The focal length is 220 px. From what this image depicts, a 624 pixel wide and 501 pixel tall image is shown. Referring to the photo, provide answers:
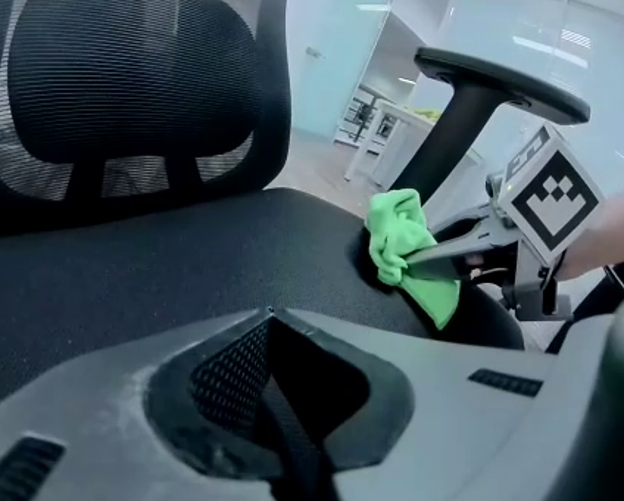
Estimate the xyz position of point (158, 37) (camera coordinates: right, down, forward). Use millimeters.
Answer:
(-170, -238, 143)

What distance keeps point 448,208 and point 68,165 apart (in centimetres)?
224.6

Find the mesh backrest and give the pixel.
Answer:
(127, 80)

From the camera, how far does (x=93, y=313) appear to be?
0.113 metres

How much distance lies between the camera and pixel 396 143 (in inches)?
81.56

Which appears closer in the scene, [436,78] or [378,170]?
[436,78]

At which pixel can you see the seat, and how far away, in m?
(83, 282), 0.123 m

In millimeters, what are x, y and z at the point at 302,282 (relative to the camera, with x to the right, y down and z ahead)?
(-9, 31, 220)

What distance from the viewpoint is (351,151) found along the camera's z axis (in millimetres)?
3038

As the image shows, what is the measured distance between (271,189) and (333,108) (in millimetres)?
2740

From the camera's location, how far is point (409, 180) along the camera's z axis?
0.310 meters

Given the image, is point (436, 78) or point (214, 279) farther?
point (436, 78)

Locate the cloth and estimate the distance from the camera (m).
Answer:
(406, 249), 0.234 m

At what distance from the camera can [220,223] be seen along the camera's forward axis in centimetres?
24.9

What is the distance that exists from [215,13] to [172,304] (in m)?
0.363

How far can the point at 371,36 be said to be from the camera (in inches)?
76.50

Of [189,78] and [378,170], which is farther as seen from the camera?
[378,170]

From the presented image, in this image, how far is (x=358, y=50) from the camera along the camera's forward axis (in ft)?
6.661

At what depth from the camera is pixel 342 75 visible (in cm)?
219.2

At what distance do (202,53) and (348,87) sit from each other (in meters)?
2.858
